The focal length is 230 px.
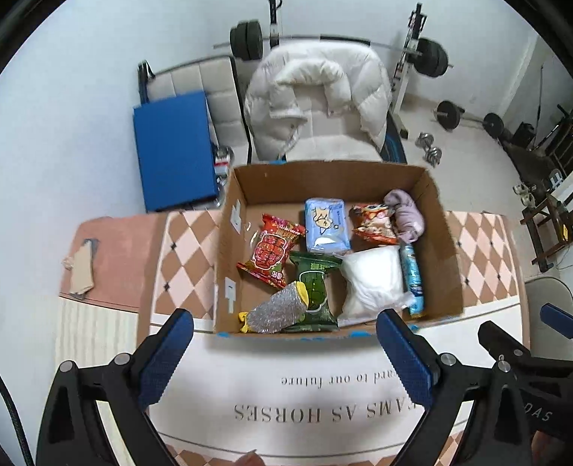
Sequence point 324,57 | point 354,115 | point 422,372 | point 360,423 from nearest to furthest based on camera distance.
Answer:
point 422,372 < point 360,423 < point 324,57 < point 354,115

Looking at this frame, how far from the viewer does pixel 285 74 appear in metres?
0.65

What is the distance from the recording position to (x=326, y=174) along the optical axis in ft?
1.21

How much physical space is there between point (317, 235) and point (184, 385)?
0.35 metres

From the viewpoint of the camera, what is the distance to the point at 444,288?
0.954ft

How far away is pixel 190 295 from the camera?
0.37 metres

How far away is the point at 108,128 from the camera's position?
541 mm

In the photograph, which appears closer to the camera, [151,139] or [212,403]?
[212,403]

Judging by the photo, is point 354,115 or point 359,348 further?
point 354,115

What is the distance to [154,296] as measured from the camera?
0.37 metres

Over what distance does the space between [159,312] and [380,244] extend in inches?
16.21

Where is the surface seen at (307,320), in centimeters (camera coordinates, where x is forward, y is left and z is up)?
(31.8, -3.1, -12.8)

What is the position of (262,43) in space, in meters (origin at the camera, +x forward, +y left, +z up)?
(1.130, 0.147, 1.249)

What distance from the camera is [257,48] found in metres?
1.10

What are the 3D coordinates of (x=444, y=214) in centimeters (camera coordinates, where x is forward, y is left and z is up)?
(30.1, -25.0, 3.1)

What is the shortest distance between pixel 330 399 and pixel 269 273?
0.758ft

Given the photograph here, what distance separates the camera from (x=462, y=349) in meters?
0.30

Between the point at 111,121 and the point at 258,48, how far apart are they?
1.06 meters

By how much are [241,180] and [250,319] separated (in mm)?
225

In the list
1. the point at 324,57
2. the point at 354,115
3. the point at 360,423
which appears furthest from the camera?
the point at 354,115

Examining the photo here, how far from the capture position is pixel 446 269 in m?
0.29

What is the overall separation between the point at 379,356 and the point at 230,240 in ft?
1.00

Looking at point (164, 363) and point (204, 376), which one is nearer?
point (164, 363)
